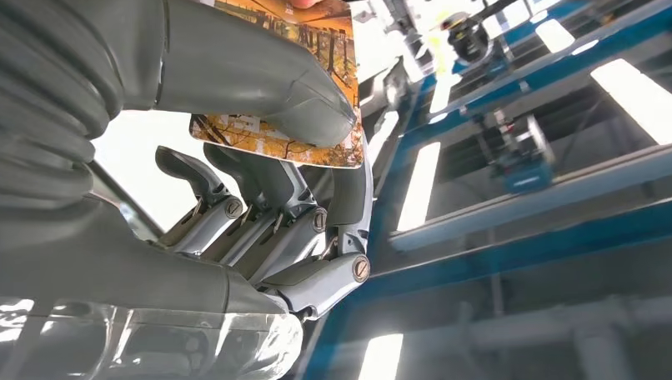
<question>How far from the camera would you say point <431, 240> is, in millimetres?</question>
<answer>Somewhere near 2684 mm.</answer>
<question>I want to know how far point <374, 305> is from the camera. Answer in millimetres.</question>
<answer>2583 mm, roughly.</answer>
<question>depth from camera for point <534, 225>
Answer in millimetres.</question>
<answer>Looks like 2269 mm.</answer>
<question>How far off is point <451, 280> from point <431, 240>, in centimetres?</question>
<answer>It comes to 34.5 cm.</answer>
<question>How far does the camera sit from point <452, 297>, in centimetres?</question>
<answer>Around 232.3 cm.</answer>
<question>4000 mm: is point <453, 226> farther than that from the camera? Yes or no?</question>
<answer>no</answer>
